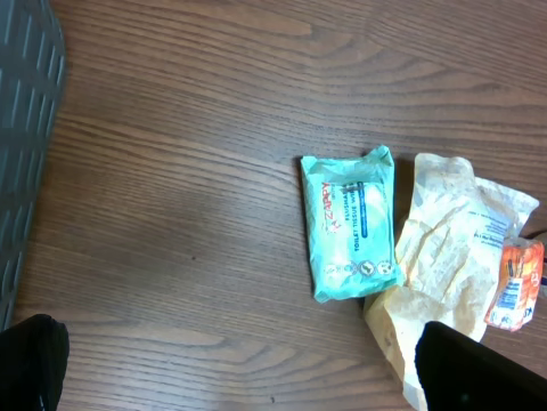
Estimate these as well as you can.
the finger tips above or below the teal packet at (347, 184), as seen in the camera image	Below
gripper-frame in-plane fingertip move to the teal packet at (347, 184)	Right by 89mm; down by 46mm
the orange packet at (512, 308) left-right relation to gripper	Right
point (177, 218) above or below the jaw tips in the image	Above
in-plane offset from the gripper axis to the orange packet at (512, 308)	Right by 231mm; down by 141mm
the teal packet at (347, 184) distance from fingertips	235mm
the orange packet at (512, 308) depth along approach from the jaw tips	170mm
